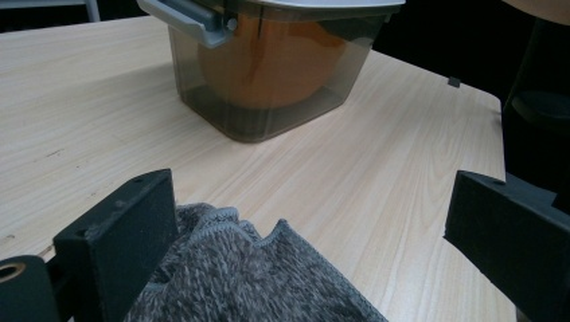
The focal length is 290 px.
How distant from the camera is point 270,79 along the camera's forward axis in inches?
9.69

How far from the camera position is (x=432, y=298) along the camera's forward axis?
0.636 ft

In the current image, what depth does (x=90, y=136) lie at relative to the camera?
0.252m

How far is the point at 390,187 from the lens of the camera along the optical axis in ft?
0.904

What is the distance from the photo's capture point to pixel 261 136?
11.25 inches

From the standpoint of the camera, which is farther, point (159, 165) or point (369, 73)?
point (369, 73)

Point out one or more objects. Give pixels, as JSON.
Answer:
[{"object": "smoky transparent storage box", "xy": [269, 86]}]

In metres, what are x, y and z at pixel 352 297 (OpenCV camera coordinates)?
(0.035, 0.070, 0.150)

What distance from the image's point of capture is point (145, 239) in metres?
0.072

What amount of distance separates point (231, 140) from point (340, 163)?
110 millimetres

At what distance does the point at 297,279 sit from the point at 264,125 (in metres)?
0.160

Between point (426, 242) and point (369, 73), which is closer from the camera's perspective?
point (426, 242)

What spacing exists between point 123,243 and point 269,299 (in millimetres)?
93

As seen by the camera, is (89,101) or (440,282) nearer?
(440,282)

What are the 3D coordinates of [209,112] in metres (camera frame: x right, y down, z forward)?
(-0.076, -0.049, 0.290)

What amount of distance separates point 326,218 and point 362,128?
159 millimetres

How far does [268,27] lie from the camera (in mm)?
211

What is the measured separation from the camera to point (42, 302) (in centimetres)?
4.6
